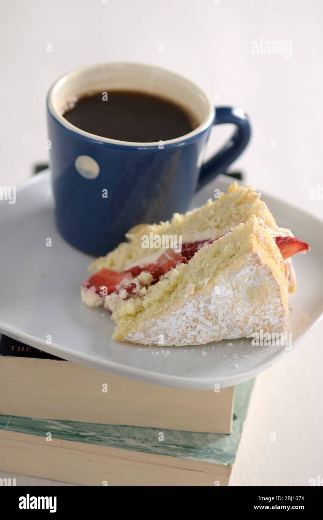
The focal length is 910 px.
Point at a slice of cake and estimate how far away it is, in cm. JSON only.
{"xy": [198, 274], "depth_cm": 42.5}
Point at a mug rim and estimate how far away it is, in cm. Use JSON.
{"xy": [115, 141], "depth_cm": 44.4}
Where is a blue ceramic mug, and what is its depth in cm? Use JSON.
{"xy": [129, 167], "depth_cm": 45.0}
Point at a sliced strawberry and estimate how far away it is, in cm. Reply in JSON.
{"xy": [107, 280], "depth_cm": 44.9}
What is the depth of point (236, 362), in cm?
41.4
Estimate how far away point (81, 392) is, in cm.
43.2
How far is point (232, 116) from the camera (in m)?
0.494
